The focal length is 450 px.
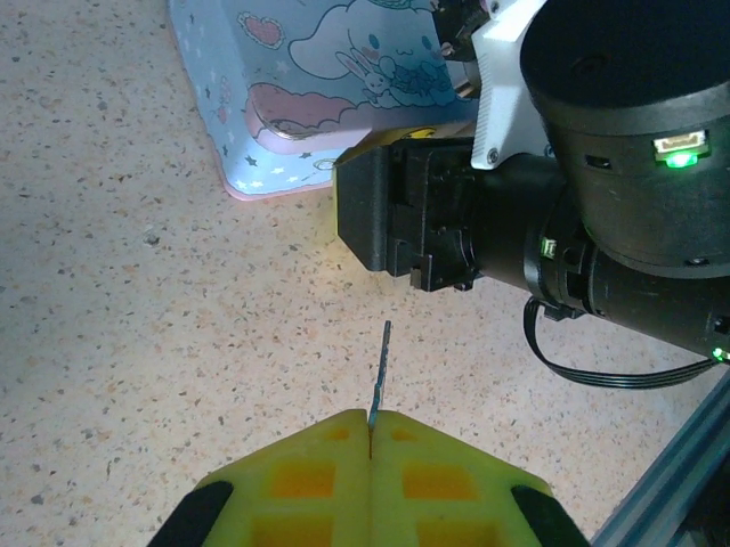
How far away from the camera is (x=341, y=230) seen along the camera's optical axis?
23.3cm

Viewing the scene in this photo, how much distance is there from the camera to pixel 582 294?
157 millimetres

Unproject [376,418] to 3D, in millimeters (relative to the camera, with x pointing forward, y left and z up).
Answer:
(85, -2, -28)

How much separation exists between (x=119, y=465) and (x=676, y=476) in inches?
16.32

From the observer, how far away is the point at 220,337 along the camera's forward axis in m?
0.220

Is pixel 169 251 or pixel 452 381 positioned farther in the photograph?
pixel 452 381

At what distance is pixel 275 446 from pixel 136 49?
244 millimetres

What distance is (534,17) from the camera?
105mm

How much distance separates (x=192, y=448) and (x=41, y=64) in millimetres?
196

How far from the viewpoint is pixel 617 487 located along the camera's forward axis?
329mm

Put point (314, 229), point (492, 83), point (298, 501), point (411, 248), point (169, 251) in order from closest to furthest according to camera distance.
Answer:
point (298, 501) < point (492, 83) < point (411, 248) < point (169, 251) < point (314, 229)

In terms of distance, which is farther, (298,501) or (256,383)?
(256,383)

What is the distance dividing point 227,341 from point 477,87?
16.6 centimetres

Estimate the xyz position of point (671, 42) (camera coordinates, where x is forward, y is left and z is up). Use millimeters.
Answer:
(79, -55, 41)

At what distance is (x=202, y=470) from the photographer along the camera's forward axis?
201 mm

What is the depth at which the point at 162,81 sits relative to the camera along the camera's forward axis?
238 millimetres

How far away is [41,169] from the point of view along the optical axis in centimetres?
20.0

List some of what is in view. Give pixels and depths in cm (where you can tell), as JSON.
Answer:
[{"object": "key", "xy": [382, 372]}, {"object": "lavender cartoon tin", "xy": [297, 79], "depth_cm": 18.6}]
